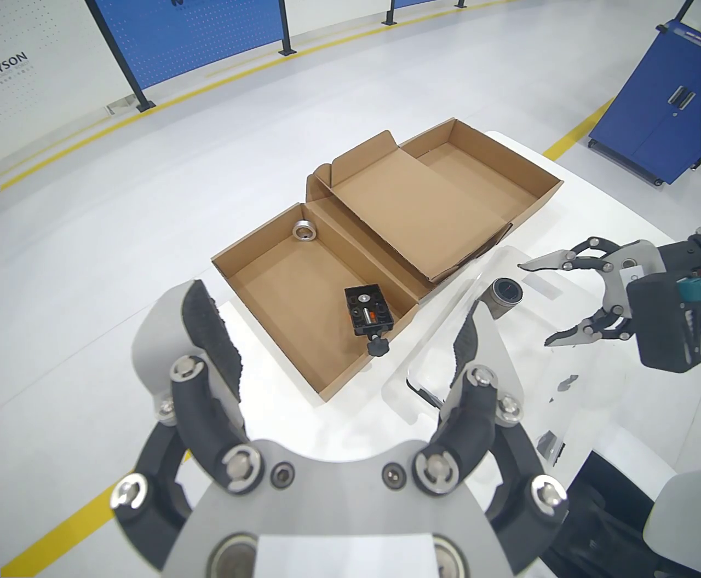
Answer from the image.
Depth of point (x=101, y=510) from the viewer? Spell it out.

Eighty-two centimetres.

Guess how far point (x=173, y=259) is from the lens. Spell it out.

One hundred thirty centimetres.

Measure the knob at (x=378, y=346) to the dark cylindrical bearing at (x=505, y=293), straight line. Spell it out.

Twenty-four centimetres.

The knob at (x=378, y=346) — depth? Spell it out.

Thirty-seven centimetres.

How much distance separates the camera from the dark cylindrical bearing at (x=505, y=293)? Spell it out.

Forty-three centimetres.

